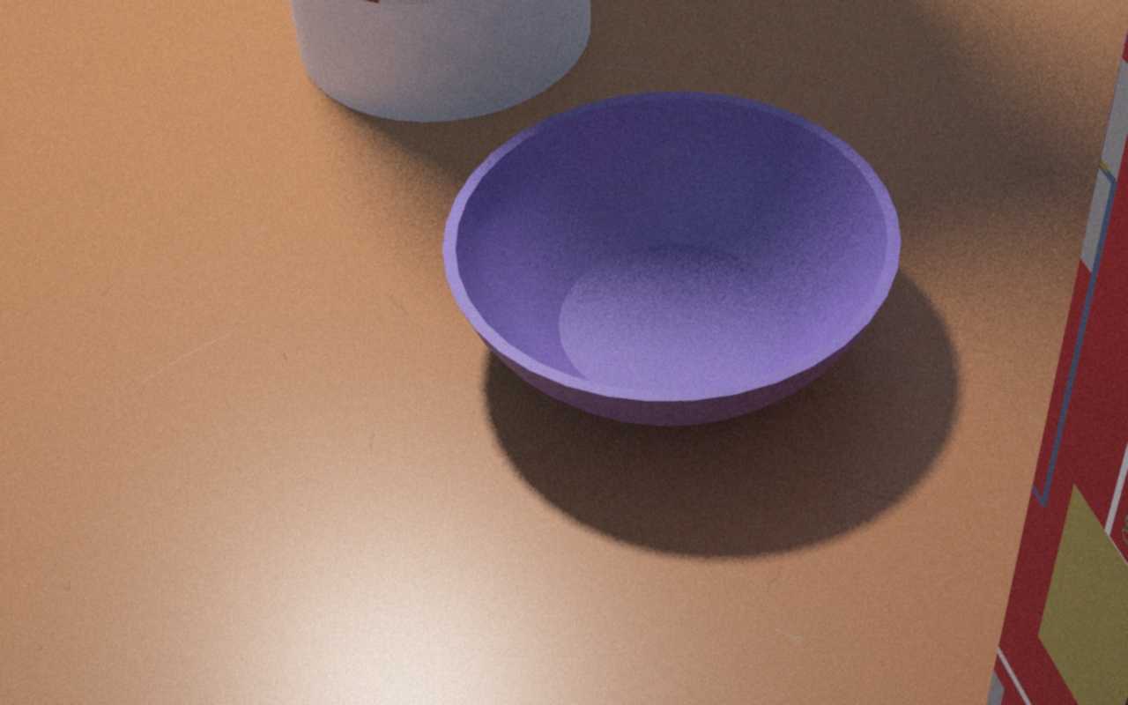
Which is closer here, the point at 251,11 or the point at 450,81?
the point at 450,81

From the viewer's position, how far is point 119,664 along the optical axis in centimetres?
37.1

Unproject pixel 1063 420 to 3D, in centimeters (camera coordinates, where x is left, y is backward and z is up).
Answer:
(-7.0, -24.4, -1.0)

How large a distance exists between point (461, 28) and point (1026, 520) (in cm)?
25.5

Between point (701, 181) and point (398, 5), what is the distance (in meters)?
0.096

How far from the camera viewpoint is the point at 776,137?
435 millimetres

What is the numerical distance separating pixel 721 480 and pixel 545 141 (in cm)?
10.0

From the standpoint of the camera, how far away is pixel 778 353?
1.366 feet

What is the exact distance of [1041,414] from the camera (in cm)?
40.4

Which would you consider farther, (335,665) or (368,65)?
(368,65)

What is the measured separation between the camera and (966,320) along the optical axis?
1.399 ft

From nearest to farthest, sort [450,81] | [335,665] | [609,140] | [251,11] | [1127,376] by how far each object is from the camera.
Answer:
[1127,376] < [335,665] < [609,140] < [450,81] < [251,11]

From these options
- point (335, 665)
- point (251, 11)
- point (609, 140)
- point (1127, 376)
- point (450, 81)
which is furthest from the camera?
point (251, 11)

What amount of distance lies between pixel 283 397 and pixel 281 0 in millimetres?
169

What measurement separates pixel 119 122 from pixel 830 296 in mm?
217

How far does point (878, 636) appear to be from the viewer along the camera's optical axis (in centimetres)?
36.4

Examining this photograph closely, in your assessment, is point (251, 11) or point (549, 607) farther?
point (251, 11)

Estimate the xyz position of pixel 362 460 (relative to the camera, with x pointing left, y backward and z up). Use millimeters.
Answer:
(47, -407, -25)

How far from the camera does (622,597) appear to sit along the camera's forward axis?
375 mm

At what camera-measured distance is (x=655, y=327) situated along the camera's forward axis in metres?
0.426

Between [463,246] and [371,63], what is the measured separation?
0.094m

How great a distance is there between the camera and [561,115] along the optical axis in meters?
0.438

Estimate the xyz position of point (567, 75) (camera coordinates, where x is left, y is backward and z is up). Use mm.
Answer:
(-1, -504, 80)
